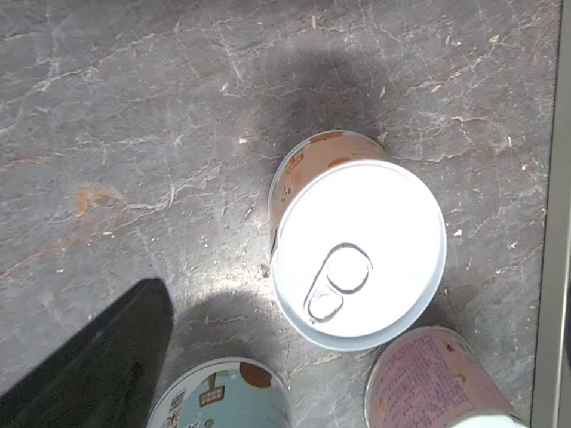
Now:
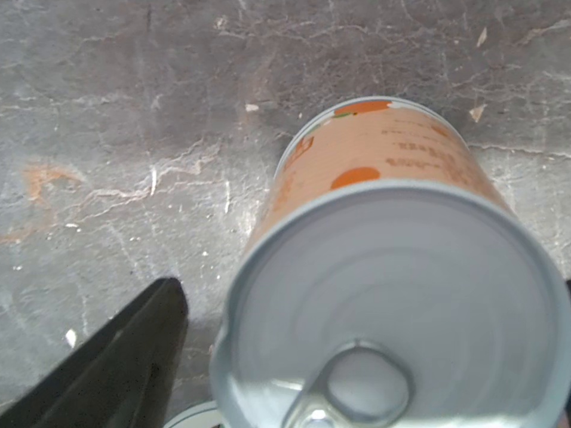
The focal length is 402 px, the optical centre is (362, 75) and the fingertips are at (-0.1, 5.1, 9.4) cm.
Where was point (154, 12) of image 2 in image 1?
[181, 82]
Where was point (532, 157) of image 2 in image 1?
[415, 163]
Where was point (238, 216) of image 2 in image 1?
[231, 216]
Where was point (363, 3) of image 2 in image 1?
[313, 74]
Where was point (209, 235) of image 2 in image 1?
[210, 231]
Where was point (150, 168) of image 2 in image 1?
[170, 186]
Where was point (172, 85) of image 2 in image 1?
[190, 128]
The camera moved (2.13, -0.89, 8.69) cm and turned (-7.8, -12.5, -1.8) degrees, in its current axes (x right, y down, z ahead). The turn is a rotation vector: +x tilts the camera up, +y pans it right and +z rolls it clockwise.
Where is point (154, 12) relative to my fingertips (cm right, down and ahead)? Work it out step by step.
In image 1: (181, 82)
Lens distortion: small
Without the rotation = (181, 82) rotated by (7.8, 12.5, 1.8) degrees = (278, 24)
Disparity in x = 278 - 154 = 124 px
Pixels from centre = 278 - 362 = -84 px
Depth = (focal length × move right - pixels from centre × move ahead) / disparity = (402 × 2.13 - (-84) × 8.69) / 124 = (856.26 - (-729.96)) / 124 = 1586.22 / 124 = 12.8 cm
Right of the camera = (x - centre x) × depth / focal length = (154 - 362) × 12.8 / 402 = -6.6 cm
Down from the camera = (y - centre y) × depth / focal length = (12 - 75) × 12.8 / 402 = -2.0 cm
From the fingertips = (right, down, depth) - fingertips = (-6.6, -2.0, 12.8) - (-0.1, 5.1, 9.4) = (-6.5, -7.1, 3.4) cm
Between the fingers? no
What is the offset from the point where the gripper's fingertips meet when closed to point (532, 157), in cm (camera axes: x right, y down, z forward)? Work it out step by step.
In image 1: (415, 163)
Lens distortion: small, but non-square pixels can throw off triangulation
Depth by eye ≈ 14.2 cm
Right of the camera ≈ 6.0 cm
Down from the camera ≈ 2.7 cm
From the fingertips = (right, down, depth) - fingertips = (6.0, 2.7, 14.2) - (-0.1, 5.1, 9.4) = (6.1, -2.4, 4.8) cm
Between the fingers? no
